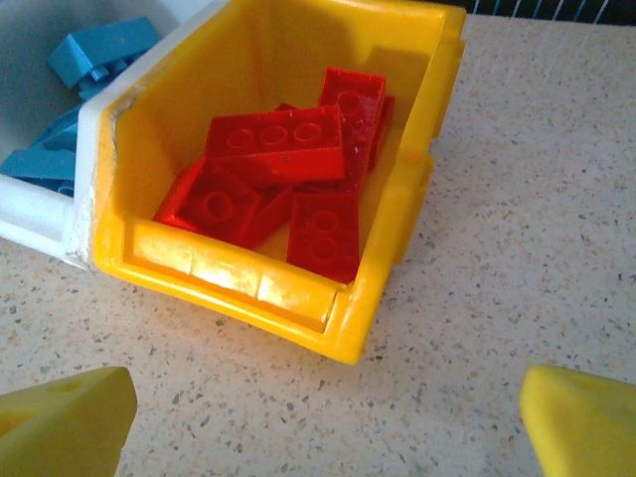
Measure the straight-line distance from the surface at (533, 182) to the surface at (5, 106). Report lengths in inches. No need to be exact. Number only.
12
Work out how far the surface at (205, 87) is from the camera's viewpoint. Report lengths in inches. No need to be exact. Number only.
7
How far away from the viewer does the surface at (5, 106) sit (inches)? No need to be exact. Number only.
9
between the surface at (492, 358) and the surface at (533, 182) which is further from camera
surface at (533, 182)
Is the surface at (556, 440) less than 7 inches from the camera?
Yes.
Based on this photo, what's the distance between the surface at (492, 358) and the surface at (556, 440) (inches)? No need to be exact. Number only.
4
